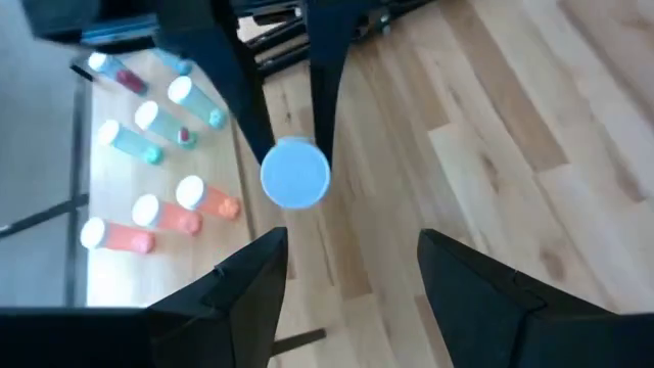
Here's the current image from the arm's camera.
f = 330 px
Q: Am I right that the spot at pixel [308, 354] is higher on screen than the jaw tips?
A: No.
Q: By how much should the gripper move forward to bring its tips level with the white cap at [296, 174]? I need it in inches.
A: About 1 in, forward only.
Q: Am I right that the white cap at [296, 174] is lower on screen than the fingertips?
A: No.
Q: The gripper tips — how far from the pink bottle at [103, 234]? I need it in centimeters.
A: Close to 27 cm.
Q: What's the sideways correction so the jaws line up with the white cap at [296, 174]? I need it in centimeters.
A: About 2 cm left.
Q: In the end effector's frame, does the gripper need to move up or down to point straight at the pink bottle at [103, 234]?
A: Shift down.
